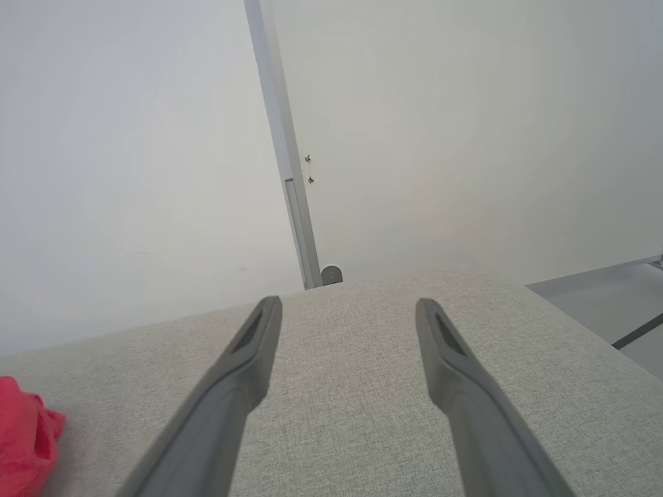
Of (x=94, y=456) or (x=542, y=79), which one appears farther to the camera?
(x=542, y=79)

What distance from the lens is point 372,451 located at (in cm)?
21.8

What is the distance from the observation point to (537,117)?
0.715 m

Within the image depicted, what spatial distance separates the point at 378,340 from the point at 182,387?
17.5cm

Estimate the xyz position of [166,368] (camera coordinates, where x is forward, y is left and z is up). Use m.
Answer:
(0.320, 0.154, -0.112)

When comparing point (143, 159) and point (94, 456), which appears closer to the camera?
point (94, 456)

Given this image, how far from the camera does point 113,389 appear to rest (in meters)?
0.303

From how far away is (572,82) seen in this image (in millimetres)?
699

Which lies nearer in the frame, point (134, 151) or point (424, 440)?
point (424, 440)

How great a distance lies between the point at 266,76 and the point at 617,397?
0.580 metres

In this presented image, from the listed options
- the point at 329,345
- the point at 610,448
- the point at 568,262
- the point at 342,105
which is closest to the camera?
the point at 610,448

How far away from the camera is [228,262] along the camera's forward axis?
2.066 feet

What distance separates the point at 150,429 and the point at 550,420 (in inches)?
11.24

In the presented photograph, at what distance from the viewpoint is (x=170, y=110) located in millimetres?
521

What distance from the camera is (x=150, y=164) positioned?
54.3cm

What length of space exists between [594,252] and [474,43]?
2.159 feet

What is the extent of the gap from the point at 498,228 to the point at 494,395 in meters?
0.827

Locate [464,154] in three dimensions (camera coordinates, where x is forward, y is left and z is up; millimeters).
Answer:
(716, -282, 200)

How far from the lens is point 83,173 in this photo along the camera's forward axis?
0.528 metres

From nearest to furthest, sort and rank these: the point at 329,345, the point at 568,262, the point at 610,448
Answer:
the point at 610,448, the point at 329,345, the point at 568,262

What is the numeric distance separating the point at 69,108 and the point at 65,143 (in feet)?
0.173

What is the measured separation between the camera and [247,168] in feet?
1.880

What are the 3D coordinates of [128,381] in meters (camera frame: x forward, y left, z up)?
(0.311, 0.183, -0.120)
